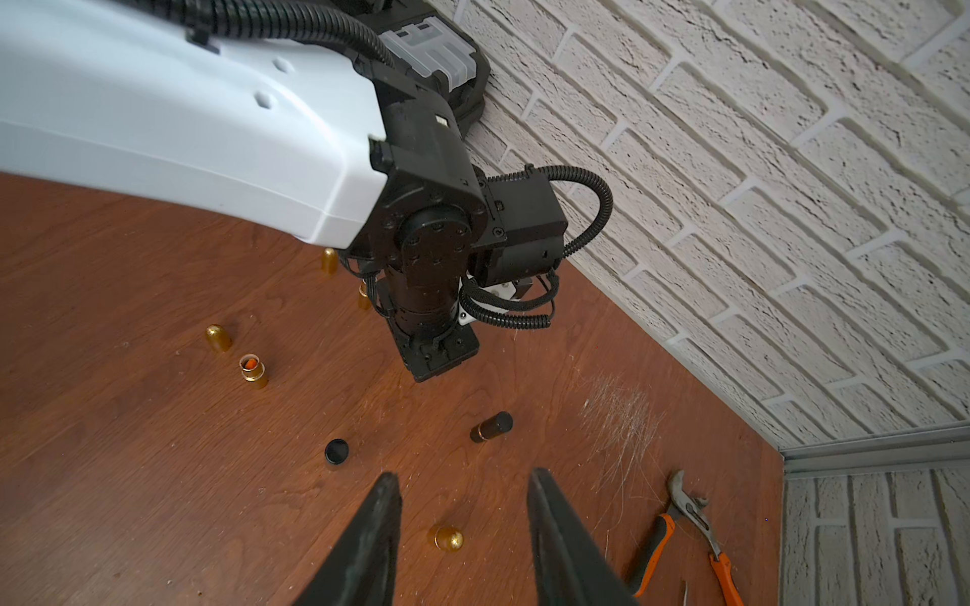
| wrist-cam fingertip alignment to the loose gold lipstick at pixel x=448, y=538 (millimetres) | left 20, down 241 |
| lateral move to align with the gold-banded tube at pixel x=490, y=426 (millimetres) | right 21 |
| the opened lipstick at pixel x=252, y=367 lateral side relative to the gripper | left |
| the opened lipstick at pixel x=252, y=367 camera range (millimetres) | 330 |
| remaining TCP advance to the loose gold lipstick at pixel x=448, y=538 (millimetres) | 128 |
